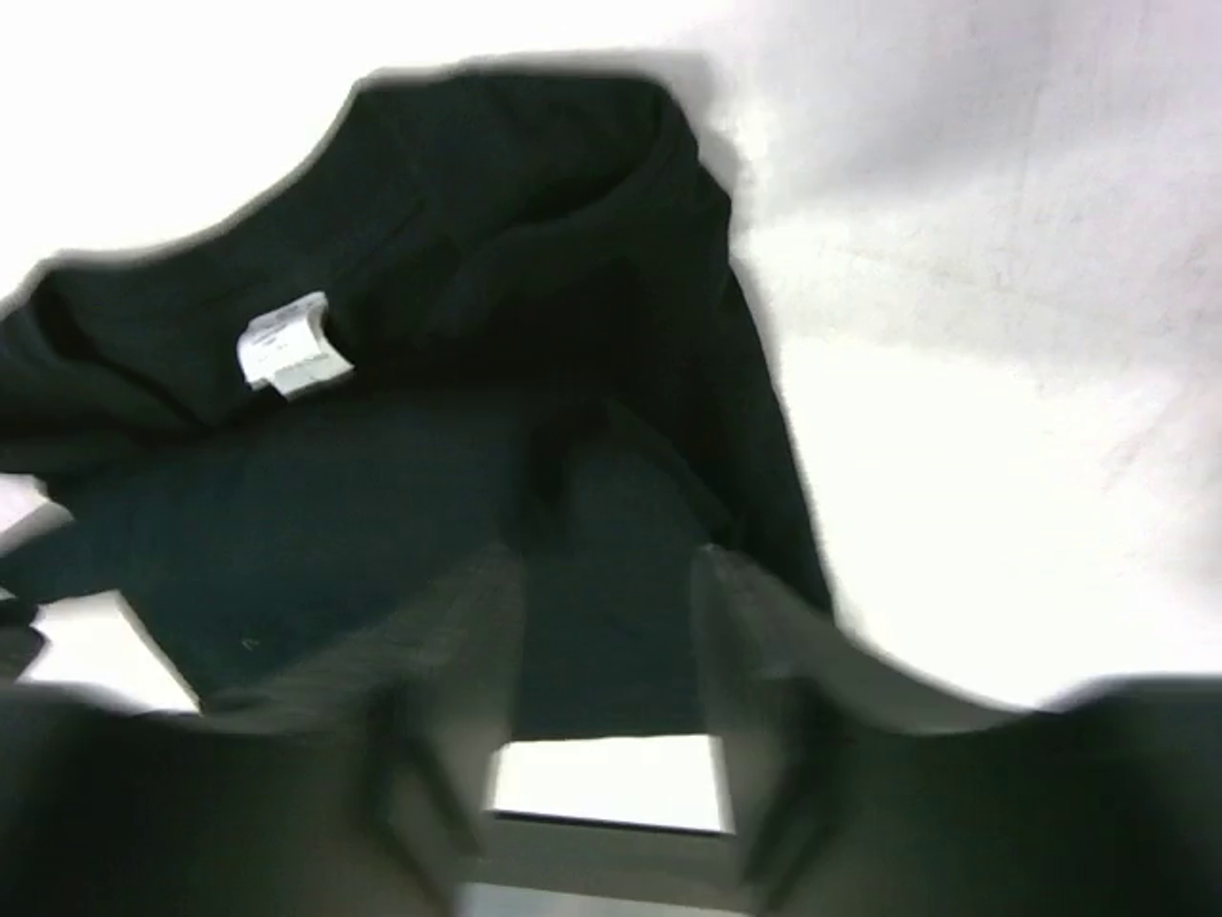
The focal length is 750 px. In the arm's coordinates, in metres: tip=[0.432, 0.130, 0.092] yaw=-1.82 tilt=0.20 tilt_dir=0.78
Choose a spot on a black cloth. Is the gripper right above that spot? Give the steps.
Black cloth: at (506, 230)
Where the gripper would land: (638, 354)
Offset right in the image ~ -0.034 m
Offset up in the image ~ 0.029 m
Image right, in the arm's axes = (cos(yaw), sin(yaw)) = (cos(-1.82), sin(-1.82)) = (-0.247, -0.969)
Image up, in the arm's axes = (-sin(yaw), cos(yaw)) = (0.969, -0.247)
Move = offset right * image right + offset up * image up = -0.034 * (-0.247, -0.969) + 0.029 * (0.969, -0.247) = (0.036, 0.026) m
Goal = tip + move = (0.432, 0.130) + (0.036, 0.026) = (0.468, 0.156) m
Length of the move = sqrt(0.036**2 + 0.026**2) = 0.044 m
Lined up (within 0.02 m)? 0.044 >= 0.02, so no
